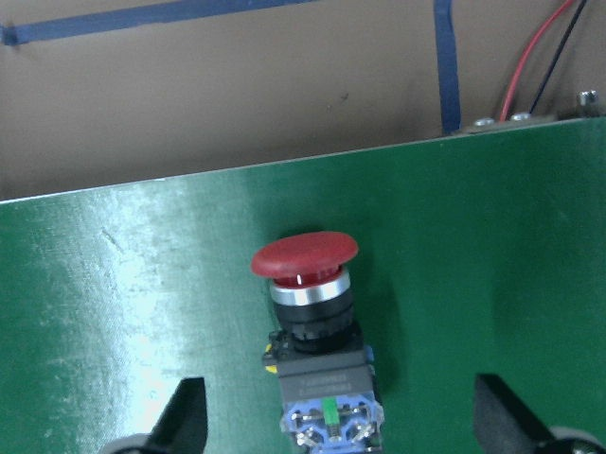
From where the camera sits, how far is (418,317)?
0.595 feet

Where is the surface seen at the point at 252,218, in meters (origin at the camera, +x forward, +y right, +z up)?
(0.180, -0.022, 0.003)

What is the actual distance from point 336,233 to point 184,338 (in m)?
0.080

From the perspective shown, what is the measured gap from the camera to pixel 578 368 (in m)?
0.179

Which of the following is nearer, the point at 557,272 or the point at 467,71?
the point at 557,272

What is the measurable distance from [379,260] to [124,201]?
107mm

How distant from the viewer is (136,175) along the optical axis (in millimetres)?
251

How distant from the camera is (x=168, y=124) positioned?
24.6cm

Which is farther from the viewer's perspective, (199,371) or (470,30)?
(470,30)

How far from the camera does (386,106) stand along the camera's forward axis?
238 mm

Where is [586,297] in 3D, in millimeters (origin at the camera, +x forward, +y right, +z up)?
(176, 113, -28)

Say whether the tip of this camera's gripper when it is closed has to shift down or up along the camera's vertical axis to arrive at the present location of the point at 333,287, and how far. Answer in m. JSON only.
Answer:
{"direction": "up", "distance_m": 0.036}

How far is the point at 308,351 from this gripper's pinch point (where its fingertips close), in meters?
0.016

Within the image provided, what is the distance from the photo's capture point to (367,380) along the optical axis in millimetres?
156

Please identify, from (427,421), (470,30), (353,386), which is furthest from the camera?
(470,30)

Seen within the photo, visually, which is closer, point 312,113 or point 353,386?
point 353,386

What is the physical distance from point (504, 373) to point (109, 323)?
0.550 ft

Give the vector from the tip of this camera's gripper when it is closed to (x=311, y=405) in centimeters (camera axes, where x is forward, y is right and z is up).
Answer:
(0.1, -0.9, -0.8)

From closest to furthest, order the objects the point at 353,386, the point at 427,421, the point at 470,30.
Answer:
1. the point at 353,386
2. the point at 427,421
3. the point at 470,30

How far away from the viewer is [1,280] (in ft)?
0.627

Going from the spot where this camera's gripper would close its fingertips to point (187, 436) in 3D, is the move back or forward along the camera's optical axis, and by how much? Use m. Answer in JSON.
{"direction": "back", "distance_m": 0.038}

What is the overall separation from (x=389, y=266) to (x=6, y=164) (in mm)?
228

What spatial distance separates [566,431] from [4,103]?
32.7 cm

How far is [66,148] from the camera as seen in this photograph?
252mm

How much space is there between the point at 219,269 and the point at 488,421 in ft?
0.369

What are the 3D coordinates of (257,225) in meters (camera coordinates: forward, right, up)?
(0.180, -0.020, 0.001)

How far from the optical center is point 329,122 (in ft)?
0.791
